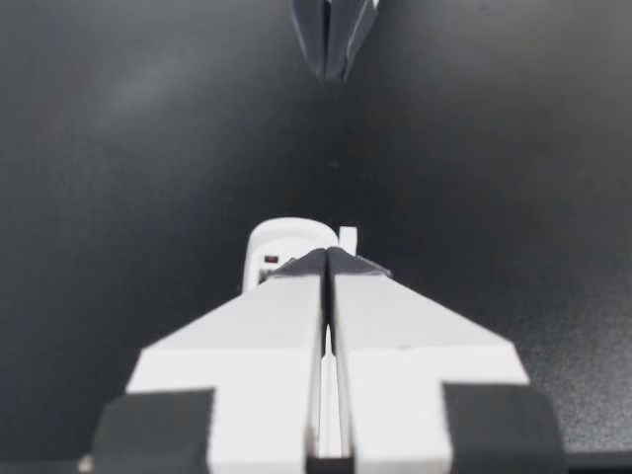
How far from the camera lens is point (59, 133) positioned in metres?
0.36

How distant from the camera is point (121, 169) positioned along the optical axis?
0.35 meters

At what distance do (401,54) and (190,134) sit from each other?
140mm

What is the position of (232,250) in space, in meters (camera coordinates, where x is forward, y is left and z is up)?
(0.330, 0.054, -0.009)

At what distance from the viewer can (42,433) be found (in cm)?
28.3

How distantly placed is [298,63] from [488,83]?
0.12m

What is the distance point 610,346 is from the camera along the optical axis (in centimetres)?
31.2

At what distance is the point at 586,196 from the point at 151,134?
0.25 metres

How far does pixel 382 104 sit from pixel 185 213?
13.3cm

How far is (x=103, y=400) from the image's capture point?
11.46 inches

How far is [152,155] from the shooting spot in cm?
35.3

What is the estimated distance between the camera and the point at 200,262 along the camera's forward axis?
1.069 feet

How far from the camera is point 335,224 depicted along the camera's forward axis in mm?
339

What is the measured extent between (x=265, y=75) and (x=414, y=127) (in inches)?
3.77

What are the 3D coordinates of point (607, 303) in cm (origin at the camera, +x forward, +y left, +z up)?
(32.2, -13.9, -3.6)

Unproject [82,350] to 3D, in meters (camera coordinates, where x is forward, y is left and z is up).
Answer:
(0.301, 0.121, -0.056)

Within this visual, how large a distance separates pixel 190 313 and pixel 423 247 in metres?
0.12

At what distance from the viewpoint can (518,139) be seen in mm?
367
